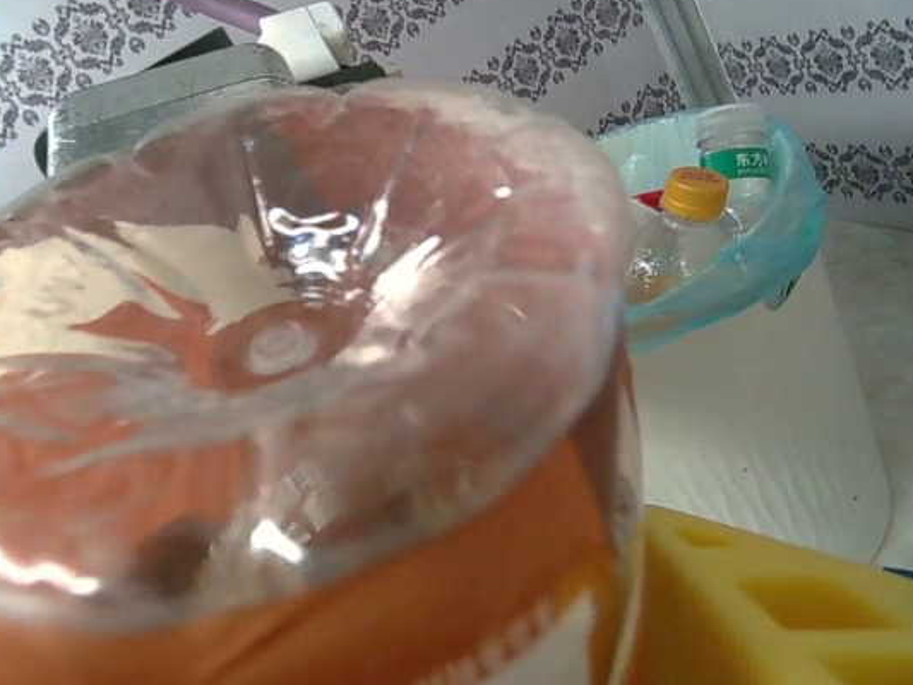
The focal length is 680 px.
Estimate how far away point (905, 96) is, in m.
0.613
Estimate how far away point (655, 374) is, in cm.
36.6
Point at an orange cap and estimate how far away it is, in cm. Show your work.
Location: (696, 190)
Edges: (667, 187), (726, 201)
Apparent size = sqrt((726 - 667)^2 + (201 - 187)^2) = 61 px
Physical size: about 2.9 cm
Distance = focal length * physical size / apparent size = 680 * 2.9 / 61 = 32.3 cm
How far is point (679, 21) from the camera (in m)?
0.765
